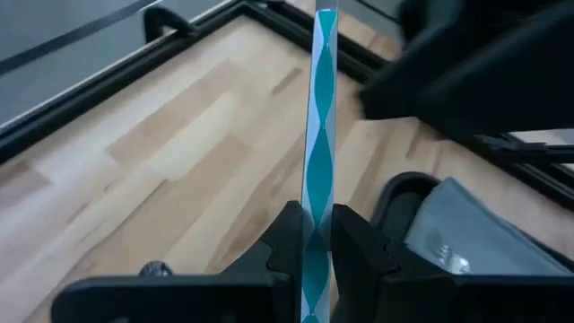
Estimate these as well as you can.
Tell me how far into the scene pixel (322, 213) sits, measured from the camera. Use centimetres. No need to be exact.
approx. 10 cm
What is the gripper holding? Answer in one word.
Straw
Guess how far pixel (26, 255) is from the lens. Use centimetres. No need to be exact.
approx. 25 cm
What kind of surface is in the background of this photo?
It is a light wooden surface with a pattern of joined strips, like butcher block.
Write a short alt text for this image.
Gripper's view above a wooden work surface
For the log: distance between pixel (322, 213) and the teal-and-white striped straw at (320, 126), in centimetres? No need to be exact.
approx. 3 cm
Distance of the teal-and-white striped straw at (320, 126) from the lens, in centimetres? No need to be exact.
approx. 9 cm
